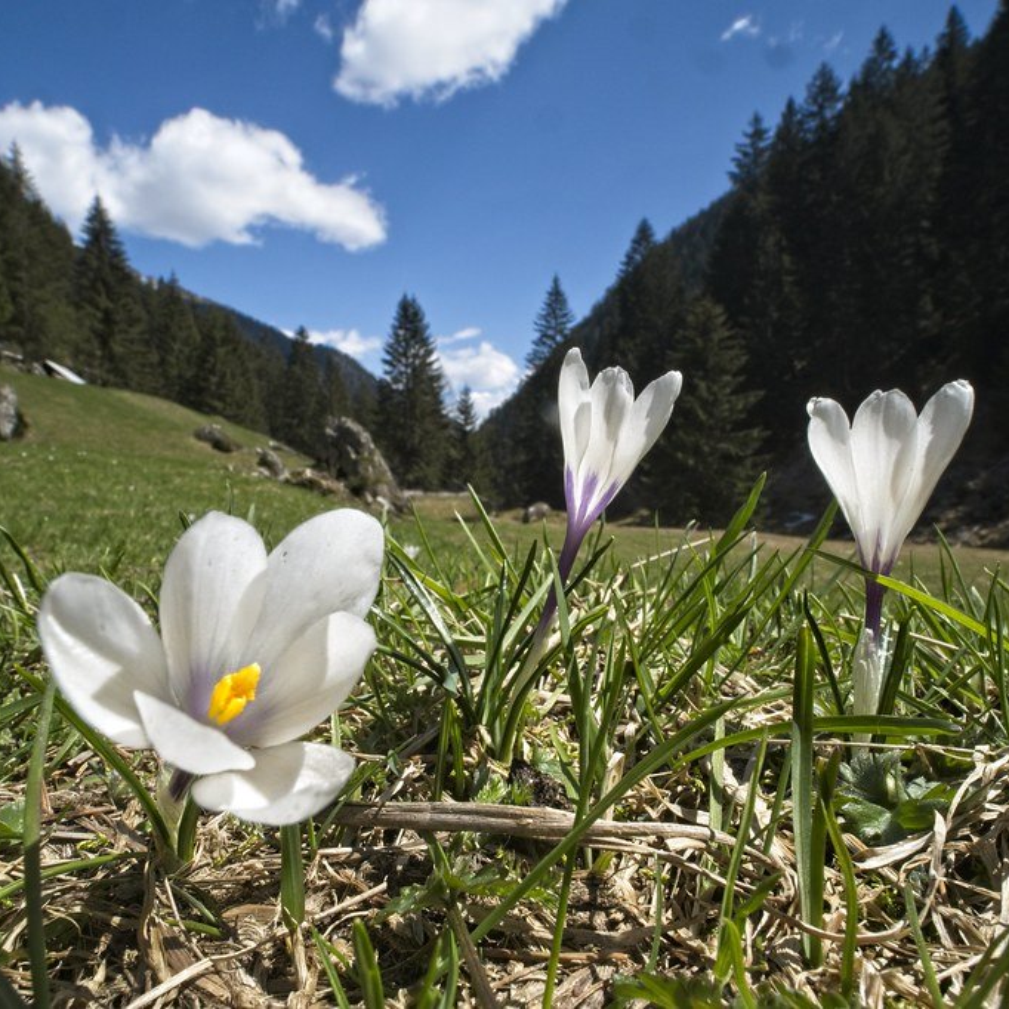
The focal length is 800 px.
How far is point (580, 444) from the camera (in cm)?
16.0
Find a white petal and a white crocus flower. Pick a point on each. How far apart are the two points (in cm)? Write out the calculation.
White petal: at (207, 604), depth ≈ 14.2 cm
White crocus flower: at (228, 659), depth ≈ 14.3 cm
Offset across the image ≈ 1.0 cm
Depth offset = 14.3 − 14.2 = 0.1 cm
Total distance = √(offset across the image² + depth offset²) = √(1.0² + 0.1²) = 1.0 cm
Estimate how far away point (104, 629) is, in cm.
13.7
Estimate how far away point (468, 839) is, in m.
0.152
